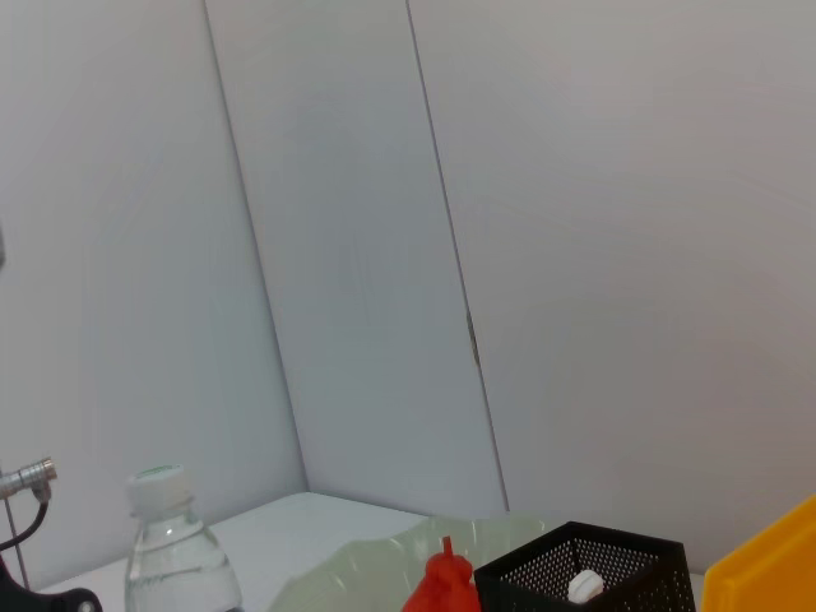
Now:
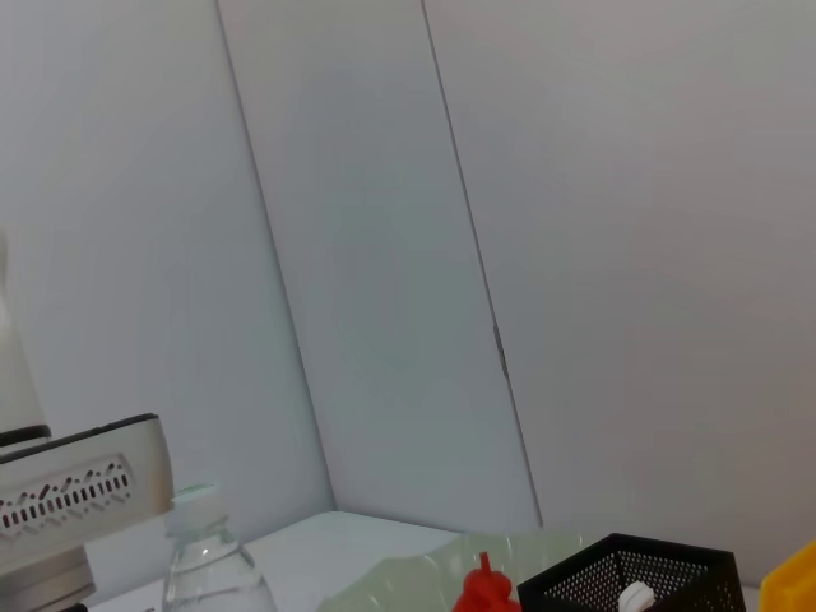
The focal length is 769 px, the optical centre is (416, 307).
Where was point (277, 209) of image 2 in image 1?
[256, 190]
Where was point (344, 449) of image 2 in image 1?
[318, 431]
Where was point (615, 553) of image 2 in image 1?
[571, 541]
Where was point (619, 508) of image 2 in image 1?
[582, 495]
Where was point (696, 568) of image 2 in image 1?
[647, 556]
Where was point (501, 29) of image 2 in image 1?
[481, 19]
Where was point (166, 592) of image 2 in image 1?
[130, 570]
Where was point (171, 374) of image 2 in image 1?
[145, 352]
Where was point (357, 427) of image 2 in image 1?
[331, 410]
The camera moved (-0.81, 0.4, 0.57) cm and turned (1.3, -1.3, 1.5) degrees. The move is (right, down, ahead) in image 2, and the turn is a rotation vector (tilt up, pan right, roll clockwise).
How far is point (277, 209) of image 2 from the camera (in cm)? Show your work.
In image 1: (256, 190)
Lens distortion: small
With the camera's turn undone = (256, 190) rotated by (-1.3, 1.3, -1.5) degrees = (272, 212)
Disparity in x = 272 - 277 = -5 px, too small to triangulate
Depth by eye ≈ 97.8 cm
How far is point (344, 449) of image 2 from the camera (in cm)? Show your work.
In image 1: (318, 431)
Lens distortion: small
With the camera's turn undone = (318, 431) rotated by (-1.3, 1.3, -1.5) degrees = (339, 451)
Disparity in x = 339 - 344 = -5 px, too small to triangulate
Depth by eye ≈ 96.7 cm
